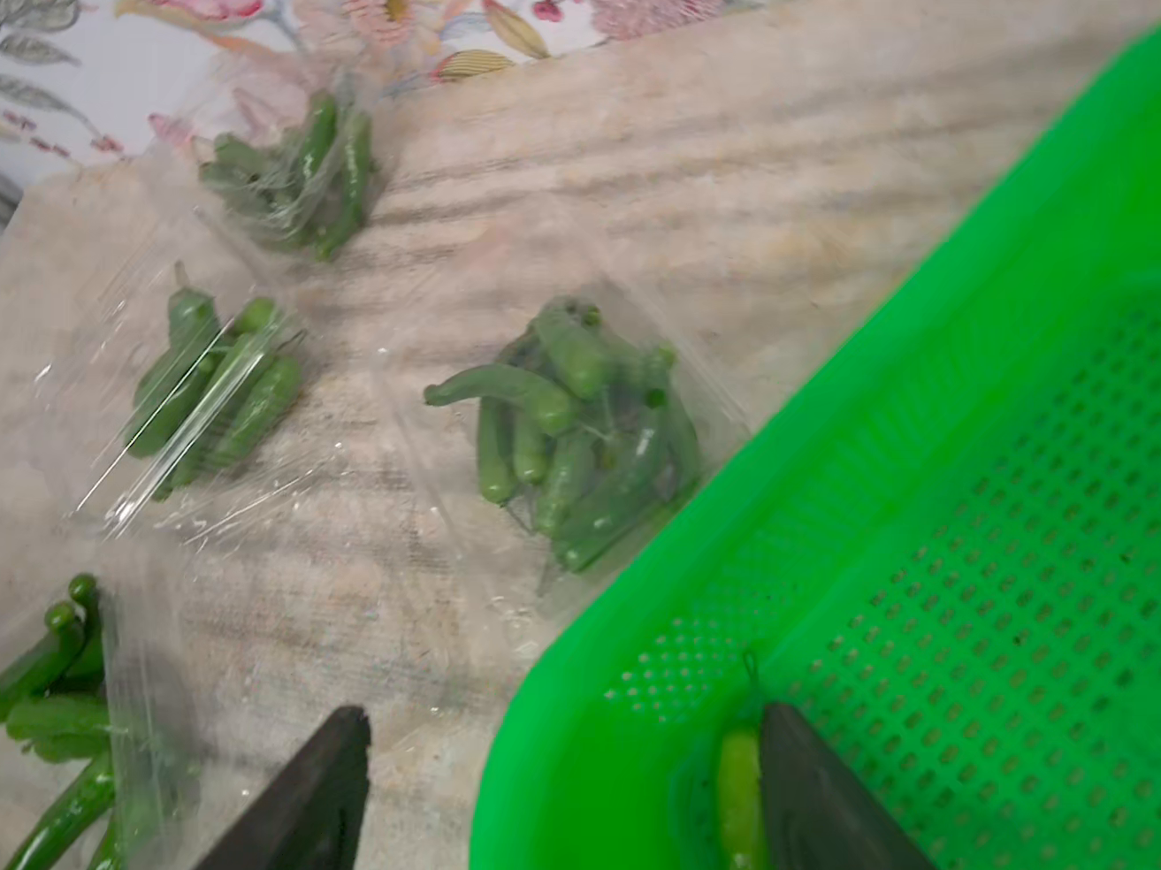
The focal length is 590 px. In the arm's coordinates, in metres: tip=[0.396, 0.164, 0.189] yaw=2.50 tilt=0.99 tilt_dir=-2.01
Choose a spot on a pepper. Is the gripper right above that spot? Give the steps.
Pepper: pixel (737, 820)
Where the gripper would land: (685, 752)
Offset right in the picture ≈ 0.016 m
Offset up in the picture ≈ -0.020 m
Picture right, in the arm's axes = (cos(yaw), sin(yaw)) = (cos(2.50), sin(2.50)) = (-0.801, 0.598)
Picture up, in the arm's axes = (-sin(yaw), cos(yaw)) = (-0.598, -0.801)
Move = offset right × picture right + offset up × picture up = 0.016 × (-0.801, 0.598) + (-0.020) × (-0.598, -0.801) = (-0.001, 0.026) m
Goal = tip + move = (0.396, 0.164) + (-0.001, 0.026) = (0.395, 0.190) m
Distance to move = √((-0.001)² + 0.026²) = 0.026 m
Lined up (within 0.02 m)? 0.026 ≥ 0.02, so no
